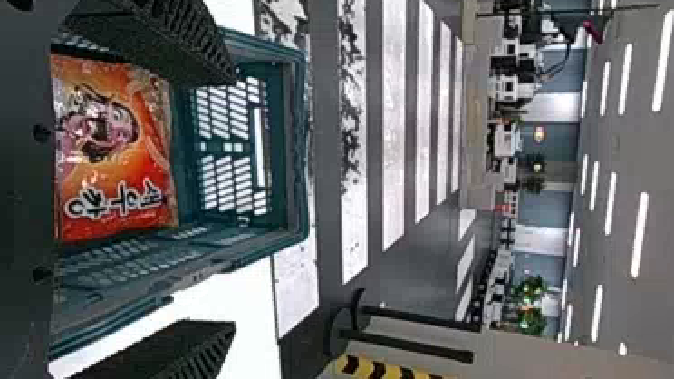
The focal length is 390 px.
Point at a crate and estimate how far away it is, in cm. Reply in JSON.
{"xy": [238, 151], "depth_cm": 44.9}
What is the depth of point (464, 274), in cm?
788.1
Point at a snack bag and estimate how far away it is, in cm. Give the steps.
Position in the image: (116, 193)
Edge pixels: (111, 64), (117, 232)
Span in the image = √((117 - 111)² + (232 - 64)²) = 168 px
Physical span ≈ 15.2 cm
Depth = focal length · physical span / span in the image = 390 · 15.2 / 168 = 35.3 cm
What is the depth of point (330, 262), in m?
2.458
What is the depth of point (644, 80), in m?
6.082
